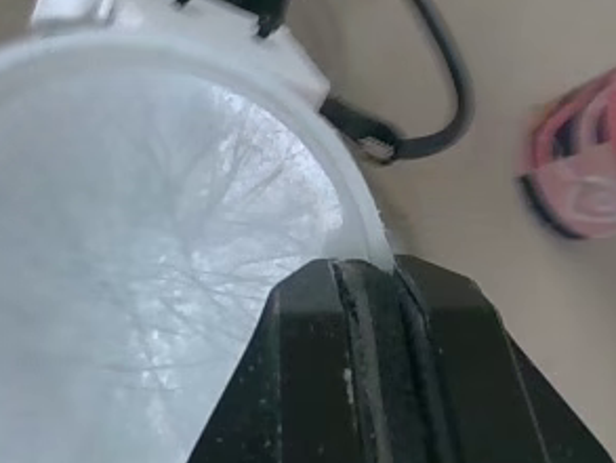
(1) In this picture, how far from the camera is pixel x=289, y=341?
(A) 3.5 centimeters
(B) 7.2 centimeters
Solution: (B)
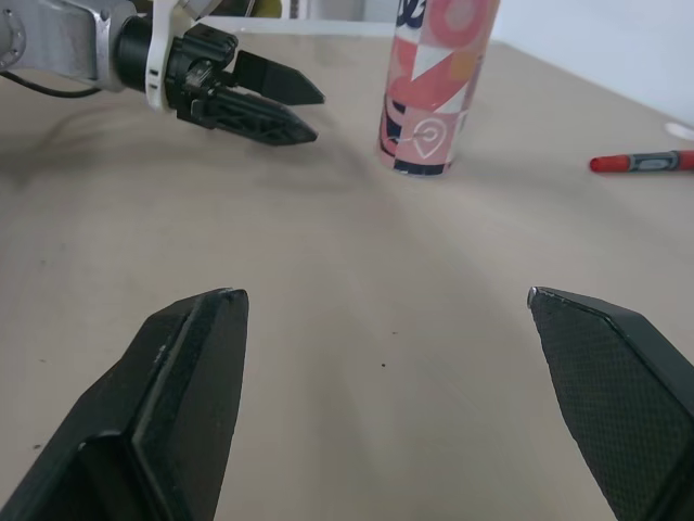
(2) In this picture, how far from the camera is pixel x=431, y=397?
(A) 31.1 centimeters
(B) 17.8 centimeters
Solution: (B)
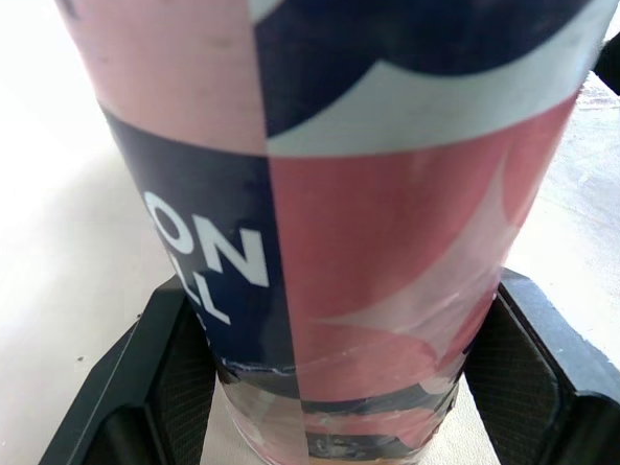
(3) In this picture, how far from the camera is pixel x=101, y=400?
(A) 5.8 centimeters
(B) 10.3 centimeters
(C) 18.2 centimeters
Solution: (A)
